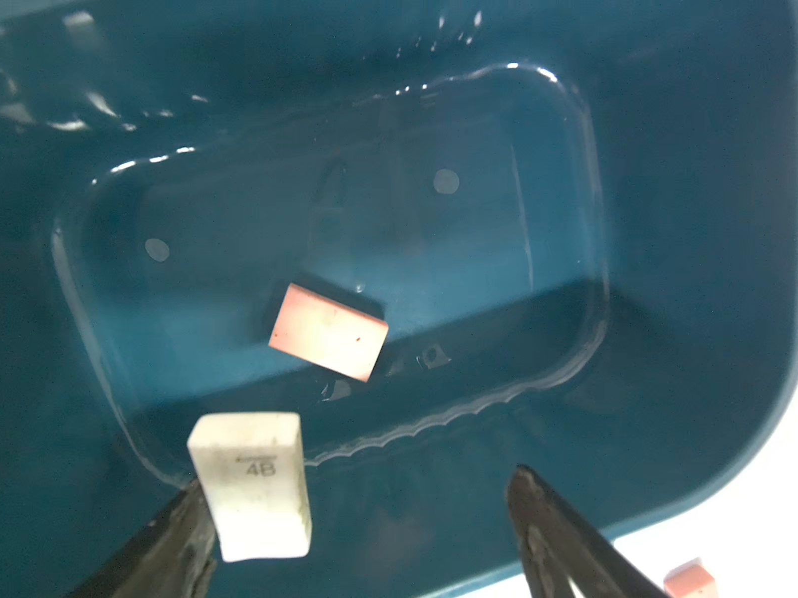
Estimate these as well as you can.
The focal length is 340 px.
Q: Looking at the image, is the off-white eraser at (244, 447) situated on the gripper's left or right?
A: Left.
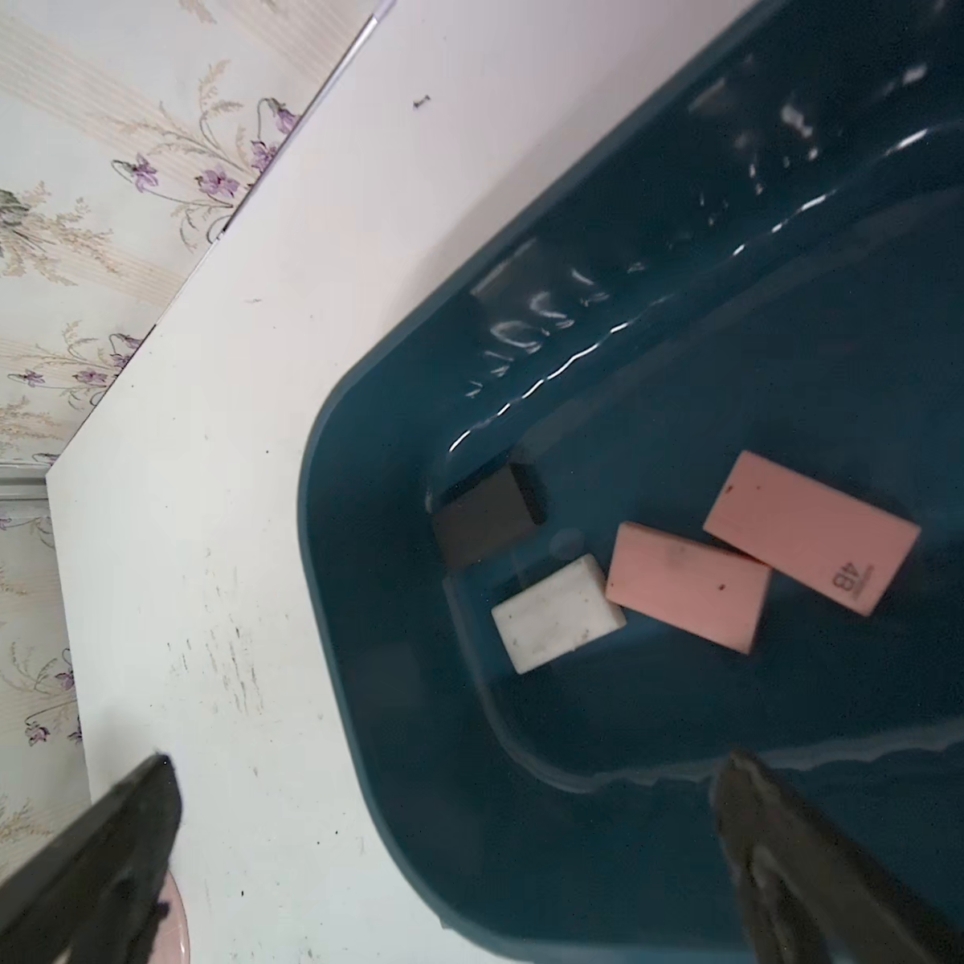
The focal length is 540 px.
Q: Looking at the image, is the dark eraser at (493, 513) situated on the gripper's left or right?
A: Right.
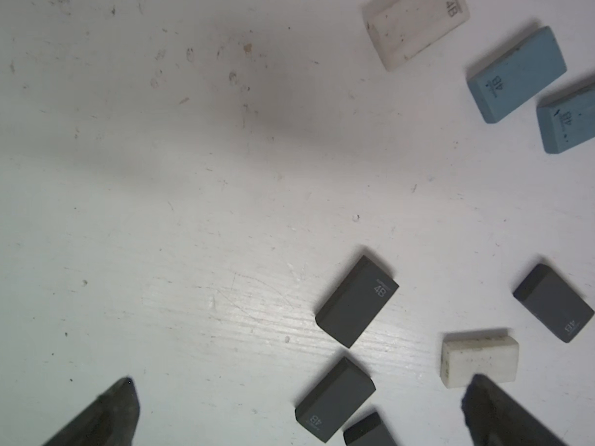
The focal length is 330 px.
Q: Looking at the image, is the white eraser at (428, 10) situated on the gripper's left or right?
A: Right.
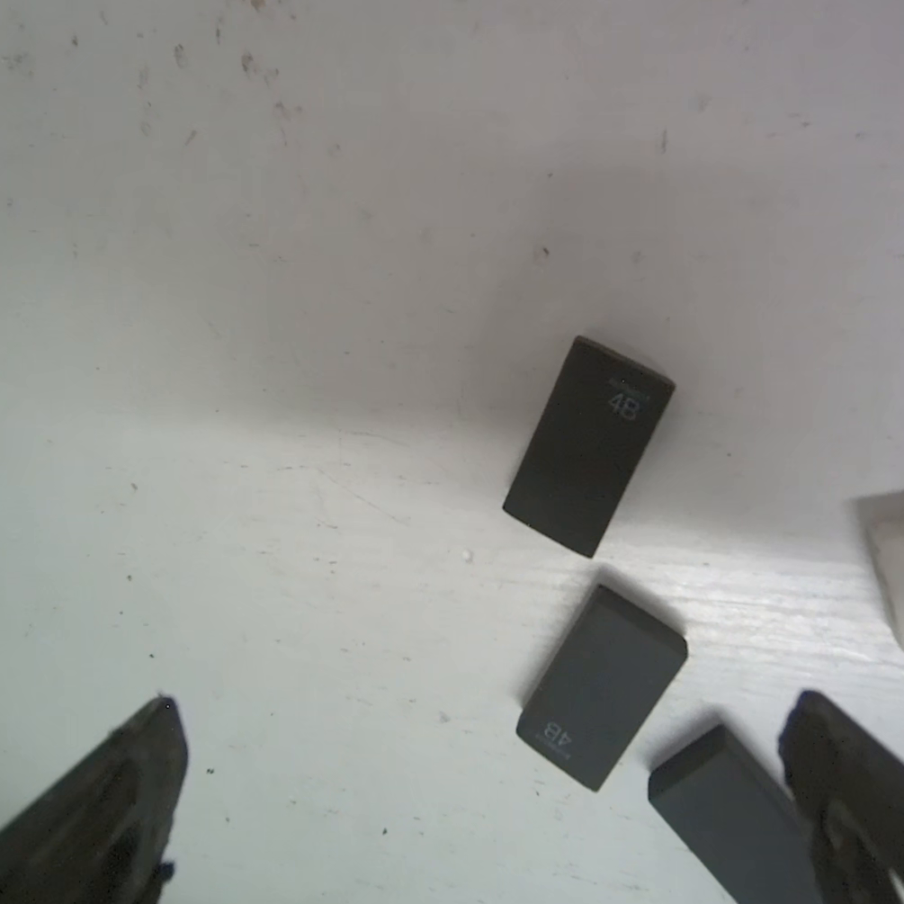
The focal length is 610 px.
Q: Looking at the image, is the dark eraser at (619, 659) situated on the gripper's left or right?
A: Right.
